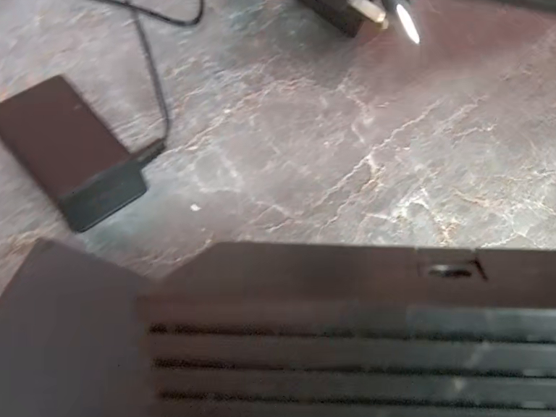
- Distance between pixel (200, 166) and pixel (97, 344) please
In cm, please. Answer in JSON.
- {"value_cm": 9.7}
- For this image, is the camera closer to pixel (478, 231) or not, when compared with pixel (8, 391)? Answer in JSON.
- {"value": false}
- Does the camera see pixel (97, 344) from a shorter distance than pixel (522, 234)? Answer in JSON.
- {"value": true}
- what depth is pixel (194, 22) at
In cm, please. Answer in JSON.
- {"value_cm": 29.9}
- Give the depth of pixel (155, 260) relative to the camera. In cm, please. Answer in JSON.
- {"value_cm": 23.2}
- What's the depth to pixel (200, 166) in cm? Answer in JSON.
- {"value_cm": 25.6}
